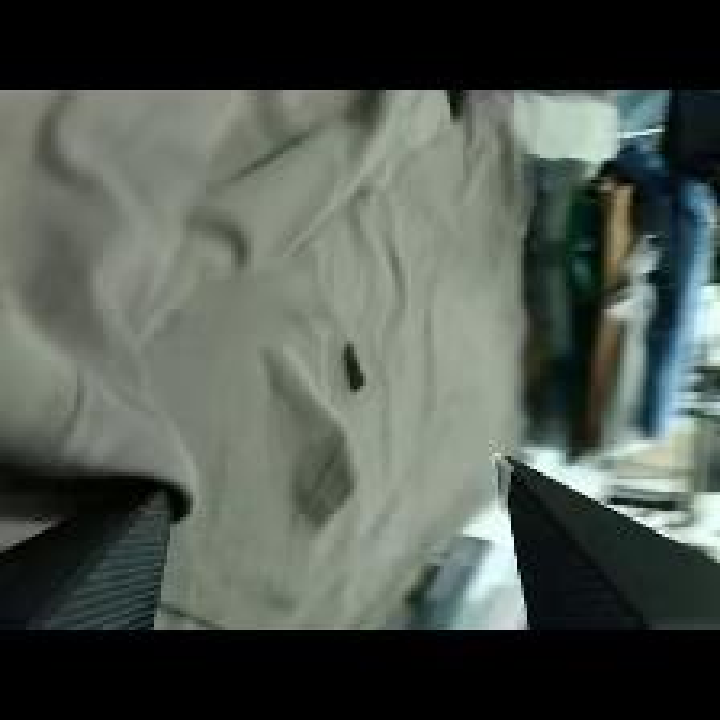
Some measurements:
- what depth is the spot at (515,306) at
Answer in m.
= 0.791
- Which has more distance from the camera: the spot at (175,252) or the spot at (242,435)?
= spot at (242,435)
- The spot at (239,599) is how far from the spot at (213,249)? Answer in m.
= 0.178
- distance camera the spot at (313,409)
Answer in m.
= 0.448
- So how far away from us is the spot at (152,233) in this picture? Answer in m.
= 0.315
